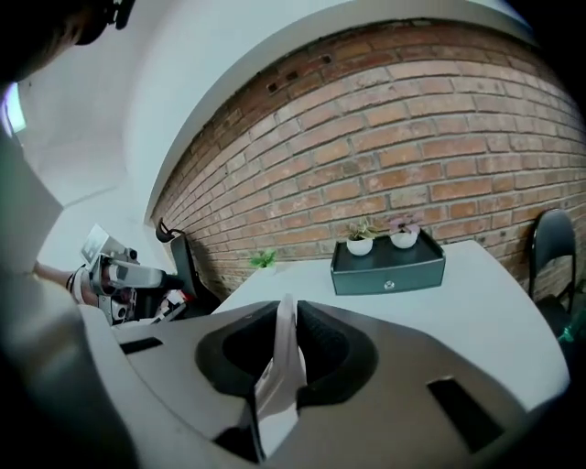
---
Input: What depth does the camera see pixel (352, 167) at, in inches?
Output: 14.2 in
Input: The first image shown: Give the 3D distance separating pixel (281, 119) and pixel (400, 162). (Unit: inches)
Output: 15.4 in
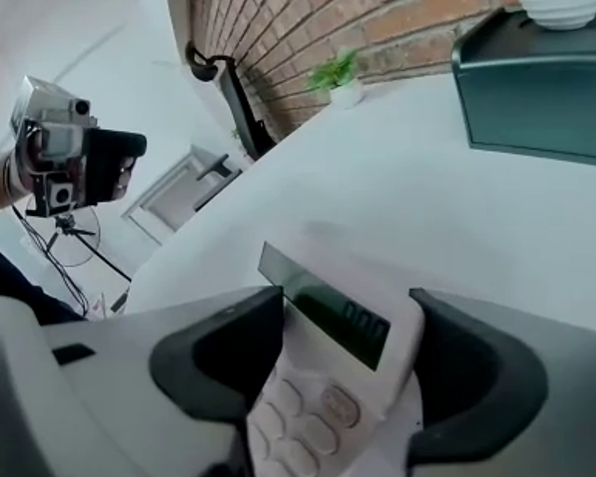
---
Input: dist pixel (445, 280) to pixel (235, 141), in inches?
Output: 85.5 in
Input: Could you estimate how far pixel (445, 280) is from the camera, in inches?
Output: 4.6 in
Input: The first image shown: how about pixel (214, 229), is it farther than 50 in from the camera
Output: no
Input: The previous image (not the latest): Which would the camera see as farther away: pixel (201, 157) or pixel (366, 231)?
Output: pixel (201, 157)
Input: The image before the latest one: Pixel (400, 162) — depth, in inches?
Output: 11.6 in
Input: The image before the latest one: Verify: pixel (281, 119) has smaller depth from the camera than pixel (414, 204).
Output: no
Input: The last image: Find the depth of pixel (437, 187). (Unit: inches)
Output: 6.0 in
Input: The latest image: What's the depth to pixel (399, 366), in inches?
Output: 3.4 in
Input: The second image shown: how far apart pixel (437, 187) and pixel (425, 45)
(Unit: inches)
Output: 11.3 in
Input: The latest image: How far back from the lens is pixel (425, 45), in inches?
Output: 9.5 in
